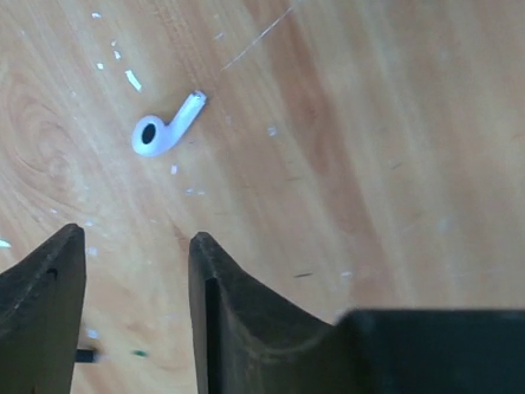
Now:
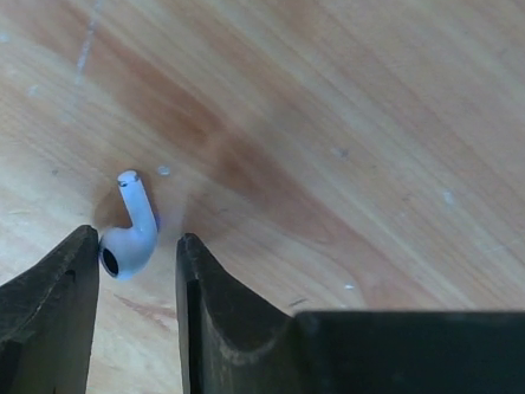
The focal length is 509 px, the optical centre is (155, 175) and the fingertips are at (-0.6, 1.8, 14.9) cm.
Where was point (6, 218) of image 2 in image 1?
[129, 124]
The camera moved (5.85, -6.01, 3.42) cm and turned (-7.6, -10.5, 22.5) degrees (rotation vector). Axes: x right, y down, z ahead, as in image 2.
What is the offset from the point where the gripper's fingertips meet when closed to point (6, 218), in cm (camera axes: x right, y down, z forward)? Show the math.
Same point in image 1: (129, 124)
Lens distortion: small
Without the rotation = (129, 124) rotated by (7.6, 10.5, -22.5) degrees = (189, 52)
Disparity in x = 189 − 6 = 183 px
Pixels from centre = 189 − 155 = 34 px
Depth = (focal length × move right − pixels from centre × move ahead) / disparity = (509 × 5.85 − 34 × 3.42) / 183 = (2977.65 − 116.28) / 183 = 2861.37 / 183 = 15.6 cm
Right of the camera = (x − centre x) × depth / focal length = (6 − 155) × 15.6 / 509 = -4.6 cm
Down from the camera = (y − centre y) × depth / focal length = (218 − 175) × 15.6 / 509 = 1.3 cm
Offset = (right, down, depth) − fingertips = (-4.6, 1.3, 15.6) − (-0.6, 1.8, 14.9) = (-4.0, -0.5, 0.7) cm
Between the fingers? maybe
